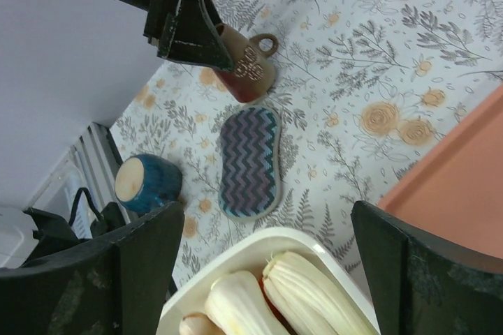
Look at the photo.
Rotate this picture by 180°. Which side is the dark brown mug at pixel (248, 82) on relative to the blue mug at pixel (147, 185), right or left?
left

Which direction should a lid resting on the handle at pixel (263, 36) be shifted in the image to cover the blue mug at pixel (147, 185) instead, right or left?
left

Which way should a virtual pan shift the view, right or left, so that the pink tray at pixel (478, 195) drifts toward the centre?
right

